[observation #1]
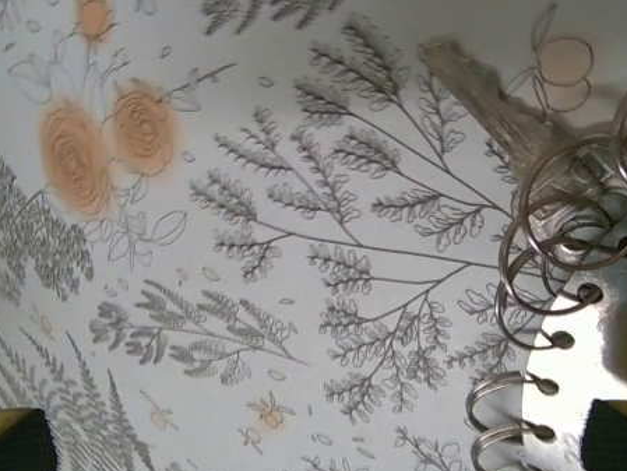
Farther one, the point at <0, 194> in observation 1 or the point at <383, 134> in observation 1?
The point at <0, 194> in observation 1
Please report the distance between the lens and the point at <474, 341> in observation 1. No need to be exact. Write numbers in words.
Thirteen centimetres
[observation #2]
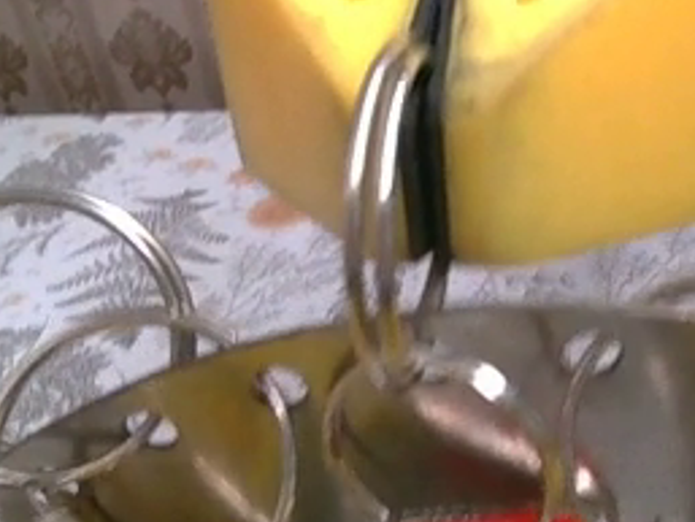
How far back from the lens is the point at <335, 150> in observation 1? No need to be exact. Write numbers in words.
Thirteen centimetres
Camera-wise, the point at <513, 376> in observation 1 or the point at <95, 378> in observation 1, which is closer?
The point at <513, 376> in observation 1
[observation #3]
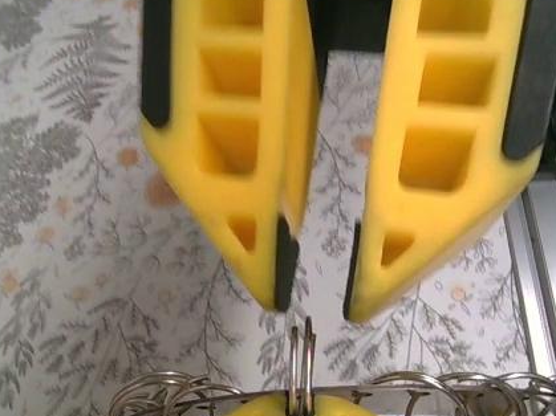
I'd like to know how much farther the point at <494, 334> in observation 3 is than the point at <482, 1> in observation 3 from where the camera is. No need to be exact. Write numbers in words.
Twenty-three centimetres
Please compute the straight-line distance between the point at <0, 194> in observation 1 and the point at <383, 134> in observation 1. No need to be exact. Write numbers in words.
Nineteen centimetres
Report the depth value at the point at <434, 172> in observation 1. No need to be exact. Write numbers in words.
Twelve centimetres
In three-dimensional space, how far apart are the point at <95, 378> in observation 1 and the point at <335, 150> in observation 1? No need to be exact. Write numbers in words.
Seventeen centimetres
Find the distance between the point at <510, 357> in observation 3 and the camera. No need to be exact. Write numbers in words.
Thirty-one centimetres
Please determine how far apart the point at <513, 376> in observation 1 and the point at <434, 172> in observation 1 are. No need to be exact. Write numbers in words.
Five centimetres
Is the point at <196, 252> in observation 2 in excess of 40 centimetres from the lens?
Yes
